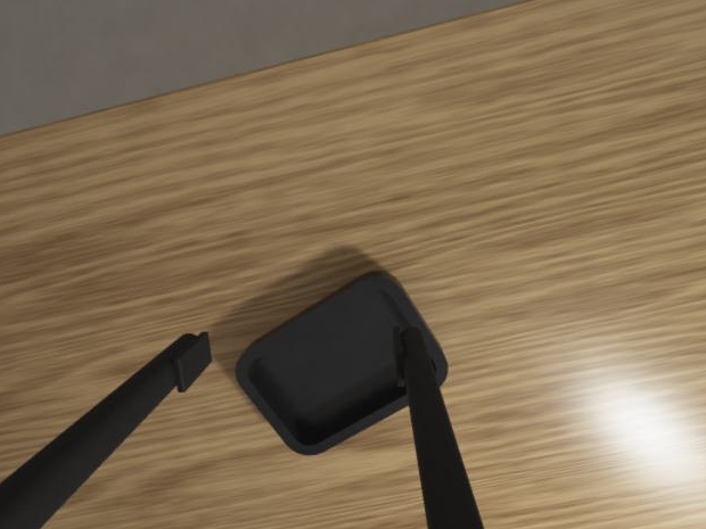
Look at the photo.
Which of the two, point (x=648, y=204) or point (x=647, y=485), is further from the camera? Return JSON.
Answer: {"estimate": "point (x=647, y=485)"}
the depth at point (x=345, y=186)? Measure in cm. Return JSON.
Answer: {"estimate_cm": 21.4}
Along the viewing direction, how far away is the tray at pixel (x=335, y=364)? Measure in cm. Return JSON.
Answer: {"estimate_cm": 23.6}
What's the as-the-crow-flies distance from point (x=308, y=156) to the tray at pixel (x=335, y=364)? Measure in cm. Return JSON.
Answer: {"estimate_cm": 12.8}
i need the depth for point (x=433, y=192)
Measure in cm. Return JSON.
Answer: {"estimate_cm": 21.2}
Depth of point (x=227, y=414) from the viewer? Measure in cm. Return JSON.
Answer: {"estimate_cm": 25.2}
